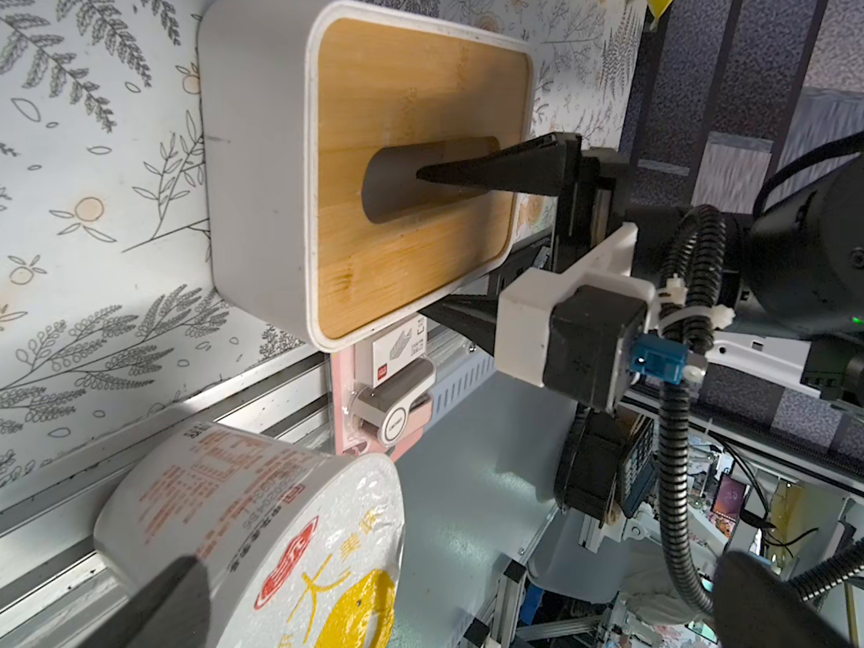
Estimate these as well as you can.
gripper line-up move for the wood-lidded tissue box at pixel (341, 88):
left: 3.9 centimeters; up: 6.3 centimeters
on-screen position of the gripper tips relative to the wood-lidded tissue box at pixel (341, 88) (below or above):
below
